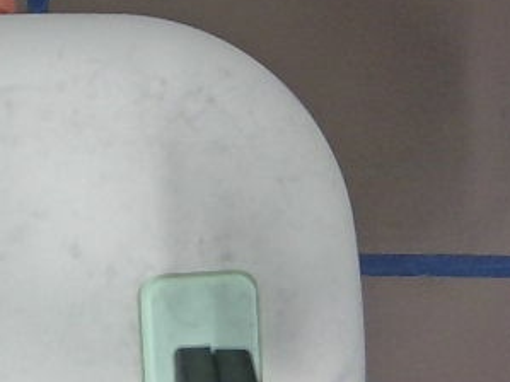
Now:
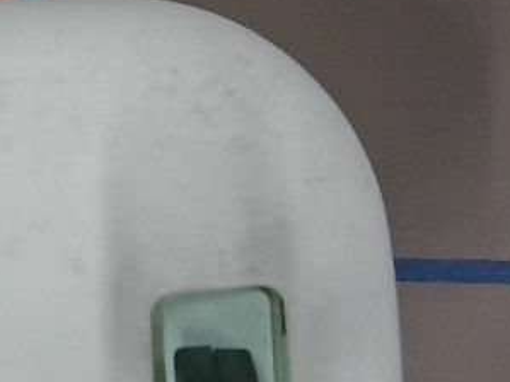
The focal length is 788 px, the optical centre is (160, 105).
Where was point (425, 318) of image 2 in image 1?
[411, 310]
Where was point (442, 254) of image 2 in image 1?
[426, 250]
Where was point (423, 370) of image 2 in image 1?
[410, 360]
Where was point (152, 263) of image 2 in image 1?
[141, 248]
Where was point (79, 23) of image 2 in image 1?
[76, 39]
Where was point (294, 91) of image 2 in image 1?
[266, 97]
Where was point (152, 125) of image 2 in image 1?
[140, 128]
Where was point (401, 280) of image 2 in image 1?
[387, 275]
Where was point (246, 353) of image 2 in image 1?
on the gripper
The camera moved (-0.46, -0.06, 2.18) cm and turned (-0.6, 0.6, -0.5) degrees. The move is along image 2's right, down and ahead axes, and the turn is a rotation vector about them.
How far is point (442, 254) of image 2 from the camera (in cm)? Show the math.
Same point in image 1: (426, 250)
Lens distortion: small
With the camera's turn undone = (426, 250) rotated by (0.6, -0.6, 0.5) degrees = (415, 243)
Disparity in x = 415 − 442 = -27 px
Pixels from centre = 415 − 160 = 255 px
Depth = (focal length × move right − pixels from centre × move ahead) ÷ disparity = (788 × (-0.46) − 255 × 2.18) ÷ (-27) = (-362.48 − 555.9) ÷ (-27) = -918.38 ÷ (-27) = 34.0 cm
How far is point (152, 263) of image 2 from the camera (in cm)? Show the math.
Same point in image 1: (141, 248)
Lens distortion: small
With the camera's turn undone = (141, 248) rotated by (0.6, -0.6, 0.5) degrees = (132, 239)
Disparity in y = 239 − 263 = -24 px
Pixels from centre = 239 − 105 = 134 px
Depth = (focal length × move down − pixels from centre × move ahead) ÷ disparity = (788 × (-0.06) − 134 × 2.18) ÷ (-24) = (-47.28 − 292.12) ÷ (-24) = -339.4 ÷ (-24) = 14.1 cm
